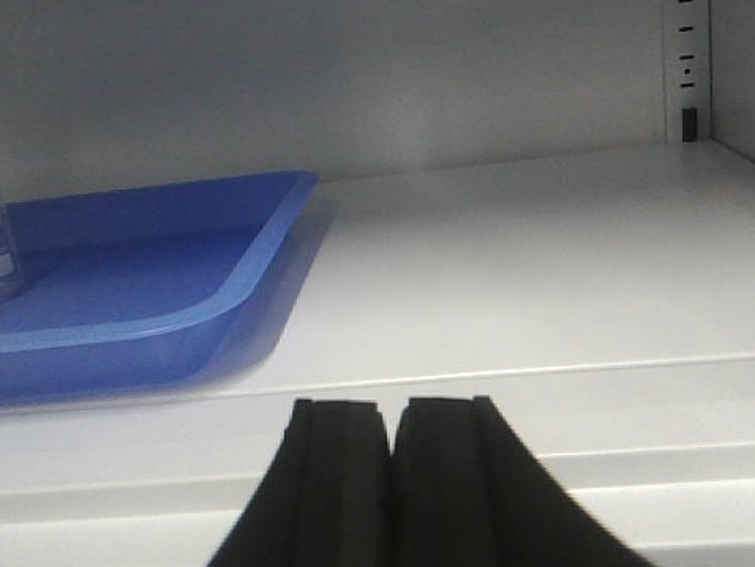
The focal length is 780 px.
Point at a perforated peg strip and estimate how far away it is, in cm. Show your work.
Pixel: (689, 13)
Edges: (663, 18), (707, 17)
Size in the image = √((707 - 663)² + (18 - 17)²) = 44 px
True size ≈ 3.0 cm
Distance = focal length · true size / size in the image = 780 · 3.0 / 44 = 53.2 cm
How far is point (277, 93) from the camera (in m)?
0.605
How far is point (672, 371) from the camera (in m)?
0.255
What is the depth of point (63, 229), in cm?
50.3
